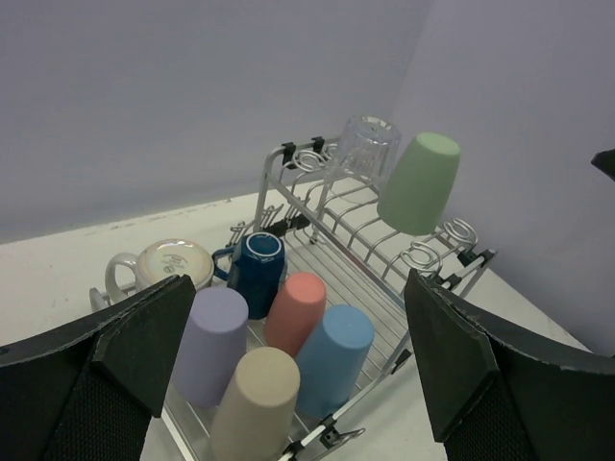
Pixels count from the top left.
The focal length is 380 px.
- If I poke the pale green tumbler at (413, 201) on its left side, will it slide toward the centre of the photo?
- No
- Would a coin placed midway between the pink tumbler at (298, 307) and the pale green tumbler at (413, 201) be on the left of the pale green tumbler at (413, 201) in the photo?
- Yes
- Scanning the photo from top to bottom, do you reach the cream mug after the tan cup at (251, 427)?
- No
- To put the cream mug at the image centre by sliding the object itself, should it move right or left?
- Right
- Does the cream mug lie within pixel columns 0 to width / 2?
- Yes
